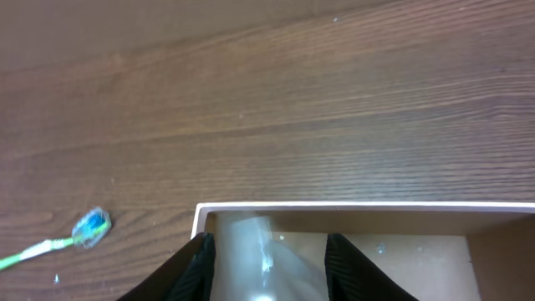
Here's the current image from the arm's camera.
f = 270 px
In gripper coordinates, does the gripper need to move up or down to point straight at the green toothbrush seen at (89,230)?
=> down
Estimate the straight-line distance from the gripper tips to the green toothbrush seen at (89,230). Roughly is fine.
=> 28 centimetres
